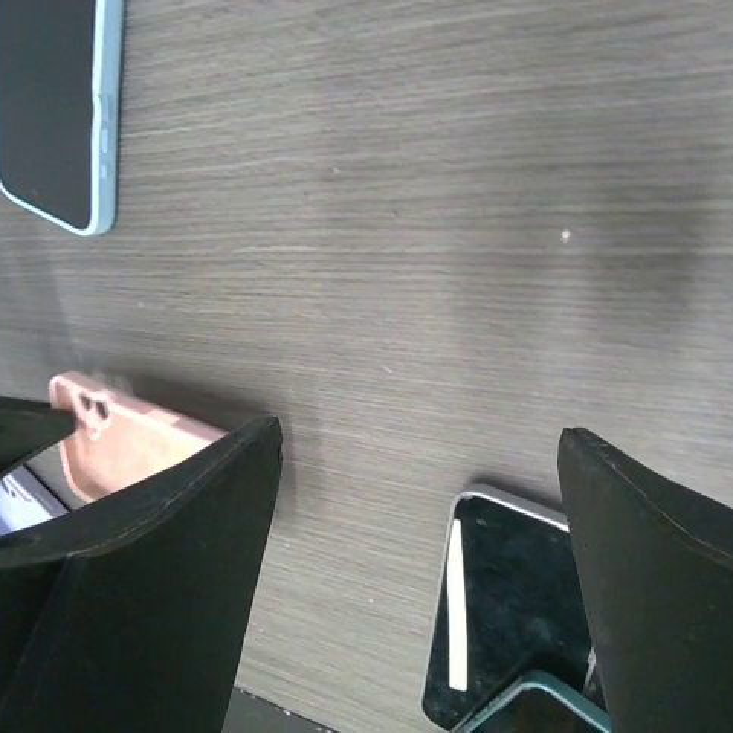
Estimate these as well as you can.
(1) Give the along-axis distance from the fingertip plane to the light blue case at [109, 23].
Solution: 184 millimetres.
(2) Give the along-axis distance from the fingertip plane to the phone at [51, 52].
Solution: 191 millimetres.
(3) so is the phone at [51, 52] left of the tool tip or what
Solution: Yes
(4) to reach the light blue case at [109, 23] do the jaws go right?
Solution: No
